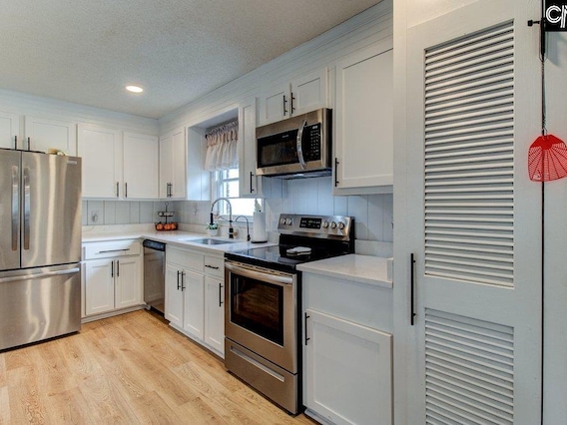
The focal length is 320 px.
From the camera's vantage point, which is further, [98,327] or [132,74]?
[98,327]

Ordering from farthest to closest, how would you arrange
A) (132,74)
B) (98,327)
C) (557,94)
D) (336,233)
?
(98,327), (132,74), (336,233), (557,94)

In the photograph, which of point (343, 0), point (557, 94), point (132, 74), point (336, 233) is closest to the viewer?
point (557, 94)

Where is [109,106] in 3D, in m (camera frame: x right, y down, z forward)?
(-2.01, -1.22, 3.71)

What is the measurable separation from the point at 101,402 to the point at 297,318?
1.41 metres

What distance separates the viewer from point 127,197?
13.0 ft

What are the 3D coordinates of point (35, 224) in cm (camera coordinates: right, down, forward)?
(-225, 11, 293)

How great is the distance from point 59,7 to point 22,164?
1582mm

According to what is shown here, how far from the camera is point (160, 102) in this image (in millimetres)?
3570

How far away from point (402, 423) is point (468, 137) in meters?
1.19

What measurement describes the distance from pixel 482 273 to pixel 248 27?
1.97 meters

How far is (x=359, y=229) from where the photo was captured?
2.28 meters

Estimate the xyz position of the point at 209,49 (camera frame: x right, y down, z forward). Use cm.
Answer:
(-55, -121, 239)

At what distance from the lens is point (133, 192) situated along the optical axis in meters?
4.01

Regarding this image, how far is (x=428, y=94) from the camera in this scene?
1.26 metres

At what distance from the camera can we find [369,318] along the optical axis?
1.56 metres

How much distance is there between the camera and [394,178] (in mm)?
1352

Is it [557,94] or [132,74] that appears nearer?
[557,94]

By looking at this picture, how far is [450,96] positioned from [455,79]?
6 cm

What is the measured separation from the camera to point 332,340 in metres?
1.74

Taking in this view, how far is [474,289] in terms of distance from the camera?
1130 millimetres

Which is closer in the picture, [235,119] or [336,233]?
[336,233]

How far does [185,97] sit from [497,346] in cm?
338
